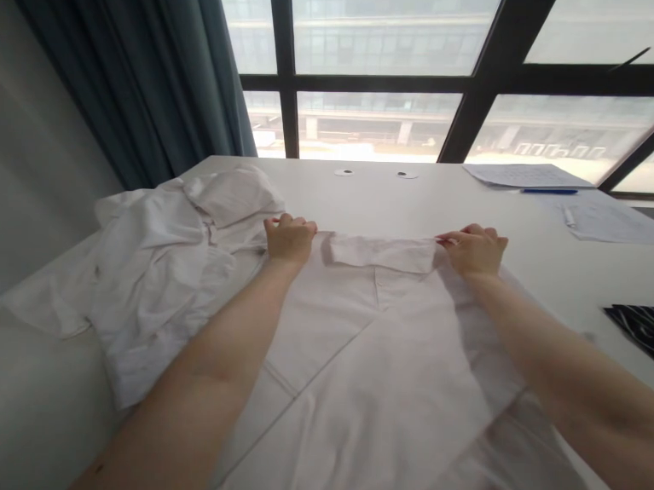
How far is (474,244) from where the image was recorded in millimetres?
420

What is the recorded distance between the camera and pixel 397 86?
46.38 inches

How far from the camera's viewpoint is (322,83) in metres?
1.209

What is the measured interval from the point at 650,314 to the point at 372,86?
1418mm

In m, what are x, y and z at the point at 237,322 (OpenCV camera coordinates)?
(-0.084, 0.096, 0.248)

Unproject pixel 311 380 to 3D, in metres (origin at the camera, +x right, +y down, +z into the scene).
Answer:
(-0.018, 0.201, 0.302)

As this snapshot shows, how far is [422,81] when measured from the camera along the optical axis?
112.8cm

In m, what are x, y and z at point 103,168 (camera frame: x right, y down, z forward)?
(-1.001, -0.454, 1.138)

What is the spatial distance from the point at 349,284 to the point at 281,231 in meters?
0.158

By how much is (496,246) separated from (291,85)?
1182 millimetres

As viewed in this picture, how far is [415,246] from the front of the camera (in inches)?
18.66

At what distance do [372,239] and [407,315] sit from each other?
7.03 inches

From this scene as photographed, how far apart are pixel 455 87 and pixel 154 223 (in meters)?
1.353

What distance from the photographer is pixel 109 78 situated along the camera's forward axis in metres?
0.942

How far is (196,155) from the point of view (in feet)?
3.906

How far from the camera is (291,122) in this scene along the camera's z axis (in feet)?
4.067

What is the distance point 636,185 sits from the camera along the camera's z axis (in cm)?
133.6
